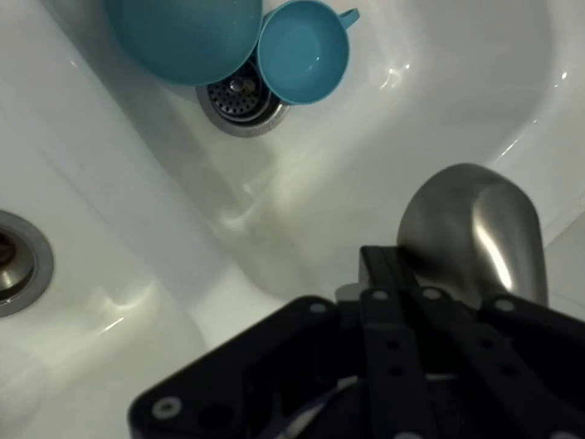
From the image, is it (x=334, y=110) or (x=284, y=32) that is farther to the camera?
(x=334, y=110)

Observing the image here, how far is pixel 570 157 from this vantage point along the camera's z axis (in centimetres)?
45.6

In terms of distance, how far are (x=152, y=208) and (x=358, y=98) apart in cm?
32.6

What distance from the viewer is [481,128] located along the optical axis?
0.470m

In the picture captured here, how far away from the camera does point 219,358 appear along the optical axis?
10.0 cm

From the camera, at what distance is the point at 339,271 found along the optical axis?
41.6cm

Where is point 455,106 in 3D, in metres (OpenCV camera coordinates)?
(0.187, -0.130, 0.509)

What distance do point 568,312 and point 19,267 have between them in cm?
54.0

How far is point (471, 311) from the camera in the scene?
122 millimetres

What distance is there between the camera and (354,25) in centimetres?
51.7

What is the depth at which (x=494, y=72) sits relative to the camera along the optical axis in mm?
468

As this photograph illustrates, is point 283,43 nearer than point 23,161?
No

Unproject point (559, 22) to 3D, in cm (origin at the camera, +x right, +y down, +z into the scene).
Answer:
(24.0, -17.7, 39.8)

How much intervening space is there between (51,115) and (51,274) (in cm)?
24.8

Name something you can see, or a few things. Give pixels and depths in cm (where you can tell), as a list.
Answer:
- brushed grey-silver metal faucet (473, 234)
- round turquoise plastic-looking cup (305, 52): 49.1 cm

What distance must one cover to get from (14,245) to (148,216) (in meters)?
0.218

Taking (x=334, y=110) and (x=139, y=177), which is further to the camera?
(x=334, y=110)

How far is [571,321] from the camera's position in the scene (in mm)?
111
